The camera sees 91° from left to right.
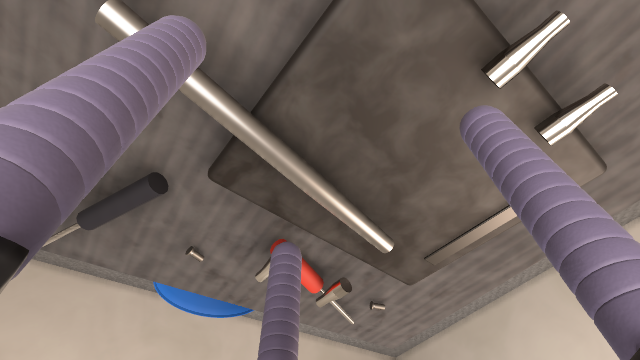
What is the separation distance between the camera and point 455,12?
0.268 metres

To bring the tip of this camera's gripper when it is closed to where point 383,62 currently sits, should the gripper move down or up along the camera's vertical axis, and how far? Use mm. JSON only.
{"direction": "up", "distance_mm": 97}

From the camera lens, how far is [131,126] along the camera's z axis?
0.062m

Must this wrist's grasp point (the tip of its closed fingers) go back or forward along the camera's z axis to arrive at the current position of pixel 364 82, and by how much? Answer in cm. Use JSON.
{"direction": "forward", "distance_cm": 16.5}

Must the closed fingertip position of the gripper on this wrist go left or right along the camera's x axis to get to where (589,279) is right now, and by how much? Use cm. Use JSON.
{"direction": "right", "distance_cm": 5.8}

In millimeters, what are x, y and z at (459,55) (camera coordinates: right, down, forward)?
(129, -115, 290)

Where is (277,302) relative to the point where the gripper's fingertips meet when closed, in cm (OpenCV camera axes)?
(-1.9, 6.9, 0.2)

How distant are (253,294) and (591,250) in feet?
1.869

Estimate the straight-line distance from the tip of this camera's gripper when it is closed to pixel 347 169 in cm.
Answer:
23.2

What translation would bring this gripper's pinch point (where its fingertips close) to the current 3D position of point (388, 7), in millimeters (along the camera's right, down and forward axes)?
(58, -132, 124)

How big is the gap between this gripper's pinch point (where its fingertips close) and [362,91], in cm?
19.1

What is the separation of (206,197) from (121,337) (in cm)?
173.8

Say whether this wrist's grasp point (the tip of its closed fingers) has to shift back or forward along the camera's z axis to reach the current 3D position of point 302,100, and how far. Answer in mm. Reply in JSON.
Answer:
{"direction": "forward", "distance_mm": 175}

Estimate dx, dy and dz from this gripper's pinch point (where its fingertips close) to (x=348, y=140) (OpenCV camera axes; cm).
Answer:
(3.2, -3.0, 20.5)

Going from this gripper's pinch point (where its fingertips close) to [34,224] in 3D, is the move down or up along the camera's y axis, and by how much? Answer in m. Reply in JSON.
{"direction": "down", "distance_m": 0.019}

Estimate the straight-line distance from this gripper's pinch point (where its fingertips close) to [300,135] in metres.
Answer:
0.205

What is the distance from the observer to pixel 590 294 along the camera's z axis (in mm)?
66

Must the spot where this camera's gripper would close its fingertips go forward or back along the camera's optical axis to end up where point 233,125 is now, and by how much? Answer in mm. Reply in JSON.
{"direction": "forward", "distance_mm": 162}

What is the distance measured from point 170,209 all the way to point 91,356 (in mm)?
1667

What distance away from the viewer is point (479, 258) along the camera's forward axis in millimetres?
515
